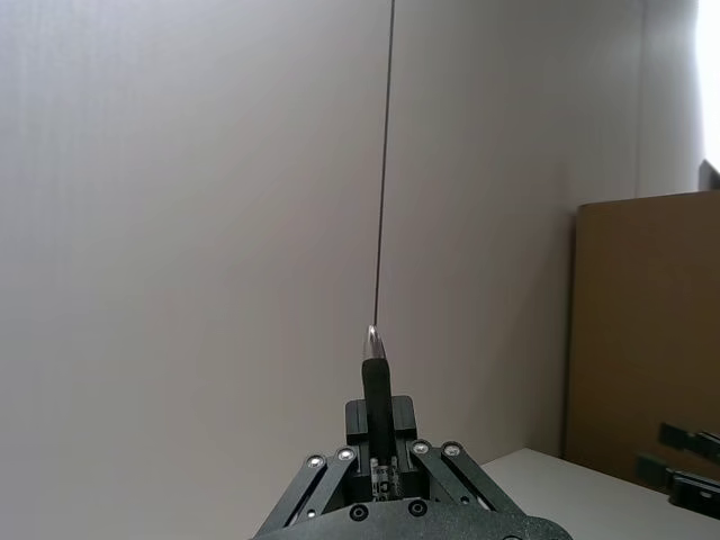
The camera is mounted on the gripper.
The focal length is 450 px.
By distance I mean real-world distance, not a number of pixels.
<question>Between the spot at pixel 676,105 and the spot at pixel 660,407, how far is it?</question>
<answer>Looks like 45.9 in.</answer>
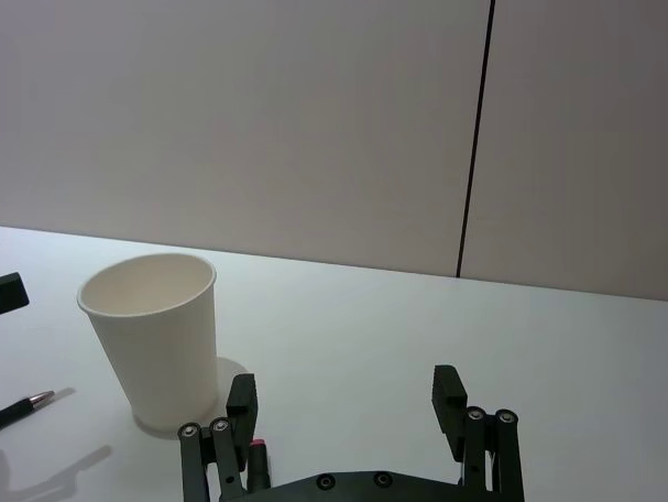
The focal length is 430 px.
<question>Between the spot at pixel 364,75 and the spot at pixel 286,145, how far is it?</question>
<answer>Looks like 4.7 in.</answer>
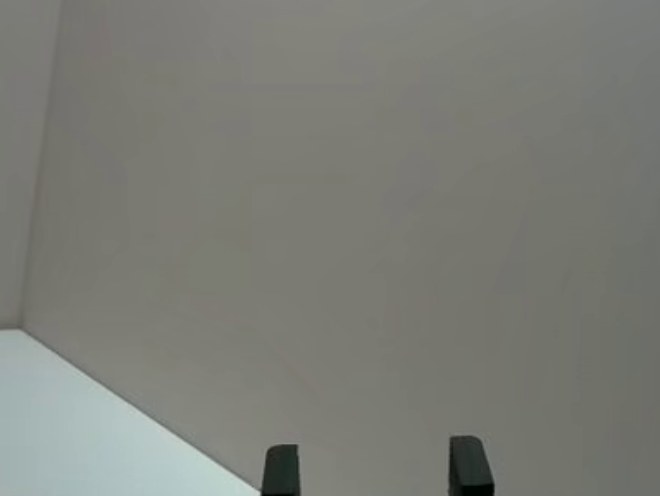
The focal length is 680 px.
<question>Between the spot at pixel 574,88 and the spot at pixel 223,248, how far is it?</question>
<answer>Looks like 12.3 in.</answer>
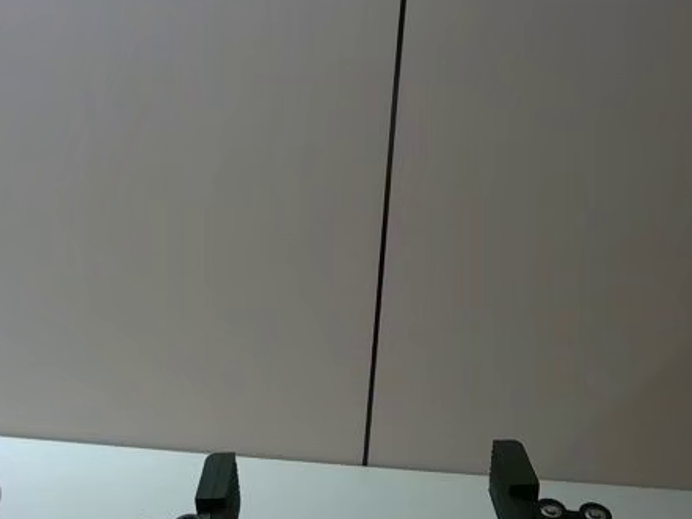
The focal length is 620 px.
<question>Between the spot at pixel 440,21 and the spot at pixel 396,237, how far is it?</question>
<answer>Looks like 6.4 in.</answer>
